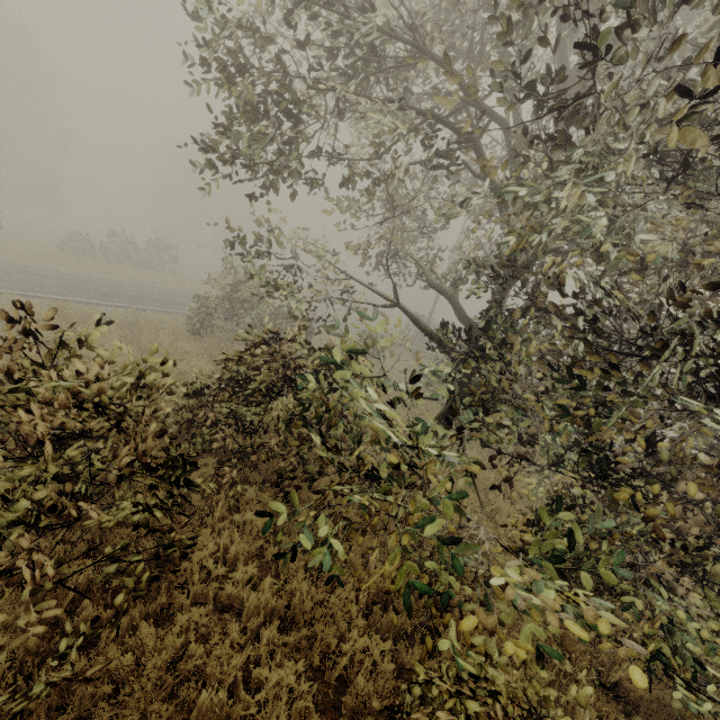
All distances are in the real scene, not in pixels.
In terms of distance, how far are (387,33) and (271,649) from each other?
8.11 meters

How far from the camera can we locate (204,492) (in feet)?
19.4

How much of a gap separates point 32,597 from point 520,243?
19.3 ft

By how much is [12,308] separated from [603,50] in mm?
15498

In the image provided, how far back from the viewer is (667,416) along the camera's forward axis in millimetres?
3059

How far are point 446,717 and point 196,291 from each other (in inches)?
1129

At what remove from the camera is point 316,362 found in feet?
20.3

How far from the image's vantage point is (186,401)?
6.49 meters

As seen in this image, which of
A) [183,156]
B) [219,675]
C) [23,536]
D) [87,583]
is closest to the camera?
[23,536]

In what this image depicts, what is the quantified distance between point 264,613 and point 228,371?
11.0ft

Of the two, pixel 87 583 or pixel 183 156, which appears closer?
pixel 87 583

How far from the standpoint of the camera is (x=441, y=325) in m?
6.08

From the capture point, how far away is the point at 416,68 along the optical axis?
5.66 metres

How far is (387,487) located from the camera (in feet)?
10.8

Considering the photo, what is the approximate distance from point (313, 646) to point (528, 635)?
93.2 inches

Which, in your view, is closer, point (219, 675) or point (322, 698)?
point (219, 675)

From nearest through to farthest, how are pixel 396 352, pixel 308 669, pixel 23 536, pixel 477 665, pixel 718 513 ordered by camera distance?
pixel 477 665 → pixel 718 513 → pixel 23 536 → pixel 308 669 → pixel 396 352

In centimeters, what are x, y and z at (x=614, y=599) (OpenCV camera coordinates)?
(293, 275, 414)

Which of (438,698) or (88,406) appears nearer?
(438,698)

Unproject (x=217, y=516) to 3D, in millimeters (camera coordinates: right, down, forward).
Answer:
(-2182, 2406, 5520)

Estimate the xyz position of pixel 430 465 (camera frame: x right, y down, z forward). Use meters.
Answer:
(0.43, 0.64, 2.18)

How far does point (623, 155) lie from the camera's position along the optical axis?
2936 mm

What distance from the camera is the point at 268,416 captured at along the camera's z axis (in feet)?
18.2
